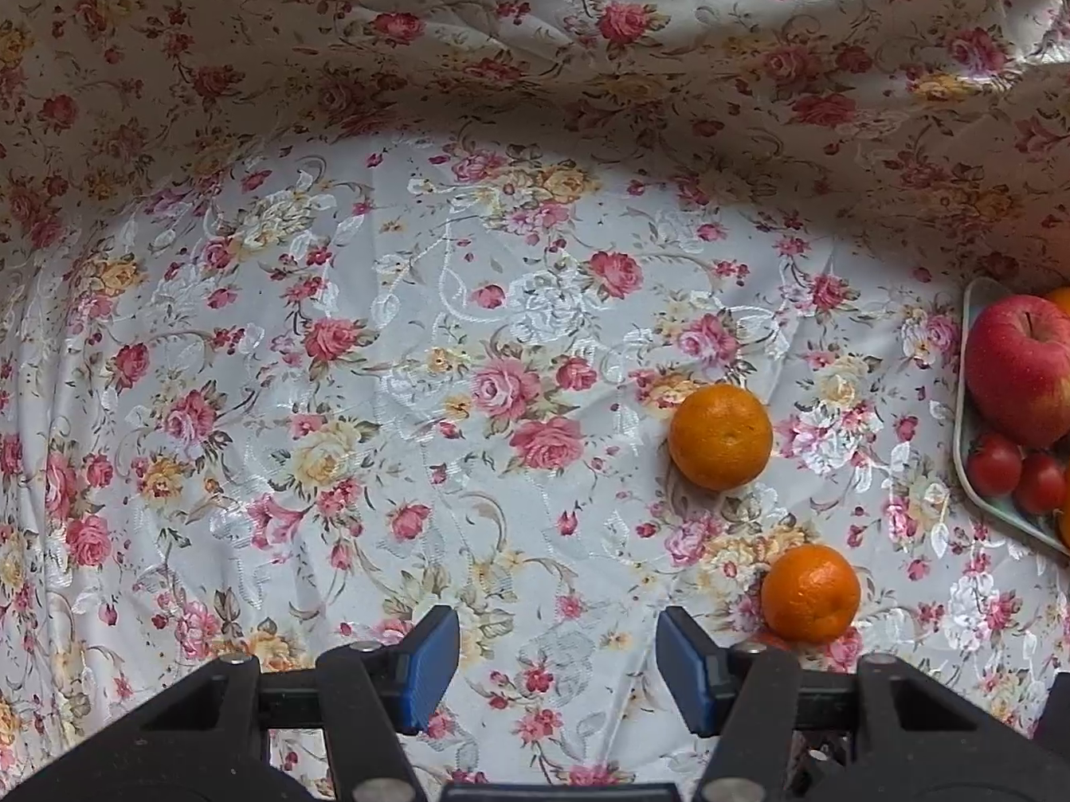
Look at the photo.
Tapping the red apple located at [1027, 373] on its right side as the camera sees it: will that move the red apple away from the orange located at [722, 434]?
no
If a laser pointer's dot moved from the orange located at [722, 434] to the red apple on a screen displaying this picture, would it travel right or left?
right
